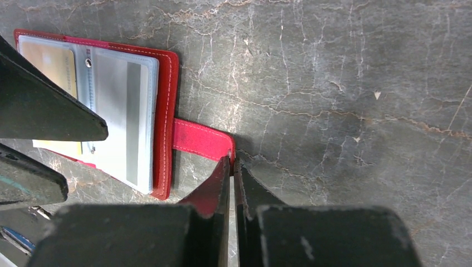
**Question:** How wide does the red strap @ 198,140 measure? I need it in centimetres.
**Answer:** 2.1cm

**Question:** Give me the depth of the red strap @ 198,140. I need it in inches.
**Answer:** 6.2in

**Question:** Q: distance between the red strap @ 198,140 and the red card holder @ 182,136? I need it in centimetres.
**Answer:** 1.2cm

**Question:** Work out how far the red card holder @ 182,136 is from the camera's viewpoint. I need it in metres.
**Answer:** 0.162m

